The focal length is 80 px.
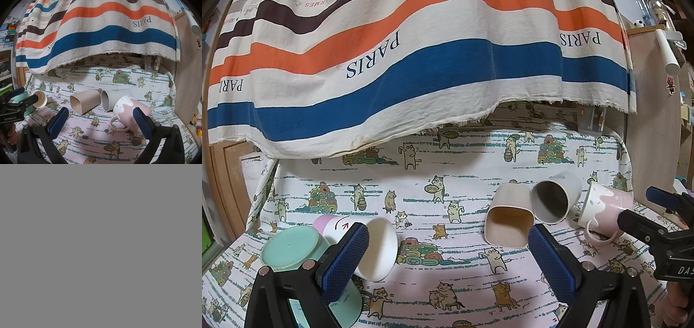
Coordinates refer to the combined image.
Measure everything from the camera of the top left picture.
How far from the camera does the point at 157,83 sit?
30.3cm

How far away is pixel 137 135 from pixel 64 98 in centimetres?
36.1

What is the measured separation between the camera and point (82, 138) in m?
0.163

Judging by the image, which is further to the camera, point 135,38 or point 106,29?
point 135,38

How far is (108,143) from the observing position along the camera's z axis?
0.489 feet

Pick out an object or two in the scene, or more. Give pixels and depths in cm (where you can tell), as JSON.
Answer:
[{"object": "mint cup", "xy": [30, 110]}, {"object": "clear plastic box", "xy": [153, 64]}, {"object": "beige cup", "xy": [84, 102], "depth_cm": 25.3}, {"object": "pink mug", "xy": [130, 109], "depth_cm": 17.9}]

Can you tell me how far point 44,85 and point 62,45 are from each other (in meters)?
0.333

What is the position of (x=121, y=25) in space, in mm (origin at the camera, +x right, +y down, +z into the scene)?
(80, -235, 228)

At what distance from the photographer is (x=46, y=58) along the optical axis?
32.9cm

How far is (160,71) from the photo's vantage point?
0.327 m

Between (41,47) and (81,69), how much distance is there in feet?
1.128

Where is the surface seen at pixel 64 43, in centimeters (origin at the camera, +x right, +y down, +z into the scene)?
(-13.7, -16.0, 23.8)

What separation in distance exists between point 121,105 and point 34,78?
1.975 ft

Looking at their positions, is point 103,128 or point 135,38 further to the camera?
point 135,38

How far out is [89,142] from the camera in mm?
152

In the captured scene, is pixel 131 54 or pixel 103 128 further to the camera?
pixel 131 54

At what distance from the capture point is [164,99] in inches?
12.06

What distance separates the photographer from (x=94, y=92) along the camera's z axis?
0.304 m
